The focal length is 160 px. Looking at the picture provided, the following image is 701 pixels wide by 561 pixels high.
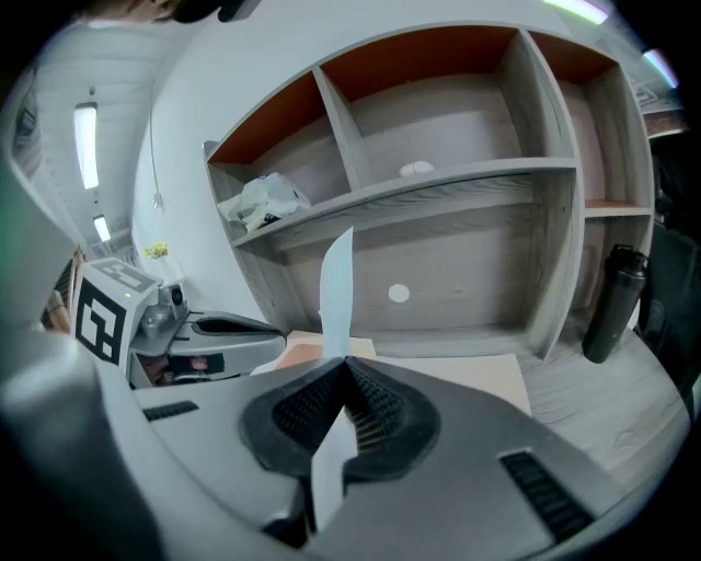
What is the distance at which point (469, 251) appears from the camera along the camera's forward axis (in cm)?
28.6

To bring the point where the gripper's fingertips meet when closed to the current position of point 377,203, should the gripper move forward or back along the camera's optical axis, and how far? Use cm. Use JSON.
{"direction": "forward", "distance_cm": 19.1}

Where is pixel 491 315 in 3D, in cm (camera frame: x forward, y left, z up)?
(31.5, -33.5, -8.8)

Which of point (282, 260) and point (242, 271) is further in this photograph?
point (282, 260)

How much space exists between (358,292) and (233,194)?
395 millimetres

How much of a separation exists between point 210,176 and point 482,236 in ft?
1.92

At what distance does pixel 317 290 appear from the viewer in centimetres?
46.8

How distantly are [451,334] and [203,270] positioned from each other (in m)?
1.13

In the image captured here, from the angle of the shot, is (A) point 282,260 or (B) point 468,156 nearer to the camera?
(B) point 468,156

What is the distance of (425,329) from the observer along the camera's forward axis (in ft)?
1.30

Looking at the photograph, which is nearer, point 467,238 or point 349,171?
point 349,171

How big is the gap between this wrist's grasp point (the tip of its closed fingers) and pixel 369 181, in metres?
0.26

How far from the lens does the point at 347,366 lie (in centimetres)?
9.8

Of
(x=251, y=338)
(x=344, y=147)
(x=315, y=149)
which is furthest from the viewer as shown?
(x=315, y=149)

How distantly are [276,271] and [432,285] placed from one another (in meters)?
0.40

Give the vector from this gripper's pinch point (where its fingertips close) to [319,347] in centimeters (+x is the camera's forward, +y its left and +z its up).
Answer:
(27.8, 6.4, -11.9)

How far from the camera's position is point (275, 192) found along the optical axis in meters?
0.26

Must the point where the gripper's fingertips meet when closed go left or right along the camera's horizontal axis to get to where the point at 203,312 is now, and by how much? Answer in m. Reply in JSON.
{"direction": "left", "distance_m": 0.156}

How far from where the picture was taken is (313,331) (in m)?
0.55

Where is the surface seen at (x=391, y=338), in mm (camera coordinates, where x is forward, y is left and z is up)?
(408, -111, -157)

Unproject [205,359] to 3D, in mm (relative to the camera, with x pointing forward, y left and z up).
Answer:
(96, 110, -63)

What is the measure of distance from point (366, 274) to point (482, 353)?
310 mm

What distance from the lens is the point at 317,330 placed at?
1.781 ft

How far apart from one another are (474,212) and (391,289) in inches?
9.42

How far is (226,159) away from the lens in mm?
288

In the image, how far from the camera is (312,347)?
1.255 feet

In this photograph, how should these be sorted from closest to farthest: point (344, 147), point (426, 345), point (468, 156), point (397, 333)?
point (344, 147) < point (468, 156) < point (426, 345) < point (397, 333)
